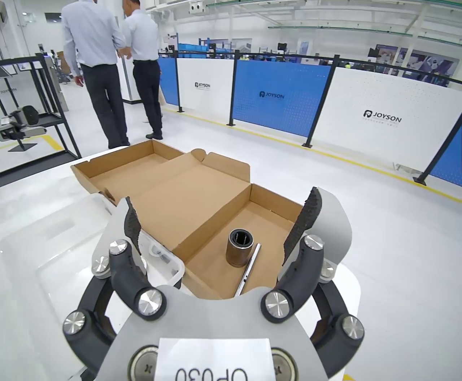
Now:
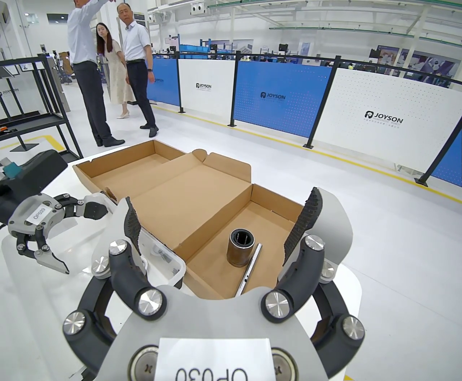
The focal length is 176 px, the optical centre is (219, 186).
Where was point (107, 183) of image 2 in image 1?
[105, 183]
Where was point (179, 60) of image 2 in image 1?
[178, 59]
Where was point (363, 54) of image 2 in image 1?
[362, 53]
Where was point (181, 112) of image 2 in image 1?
[180, 111]
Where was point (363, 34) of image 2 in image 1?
[362, 33]
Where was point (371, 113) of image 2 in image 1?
[369, 112]
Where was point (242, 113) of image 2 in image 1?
[241, 112]
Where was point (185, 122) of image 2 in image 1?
[184, 122]
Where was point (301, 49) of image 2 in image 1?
[300, 48]
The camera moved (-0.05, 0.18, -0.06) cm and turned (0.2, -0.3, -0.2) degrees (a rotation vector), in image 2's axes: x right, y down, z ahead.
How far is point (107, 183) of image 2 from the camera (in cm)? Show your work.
In image 1: (105, 183)
Lens distortion: small
Corrected for the turn = (105, 183) rotated by (-0.2, 0.3, 0.2) degrees = (106, 183)
Disparity in x = 106 − 107 = -1 px, too small to triangulate
Estimated depth ≈ 60.0 cm
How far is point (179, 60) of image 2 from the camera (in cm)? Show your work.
In image 1: (178, 59)
Lens distortion: small
Corrected for the turn = (178, 59) rotated by (-0.2, 0.3, 0.2) degrees = (180, 60)
Disparity in x = 180 − 179 = 1 px, too small to triangulate
Estimated depth ≈ 328.0 cm
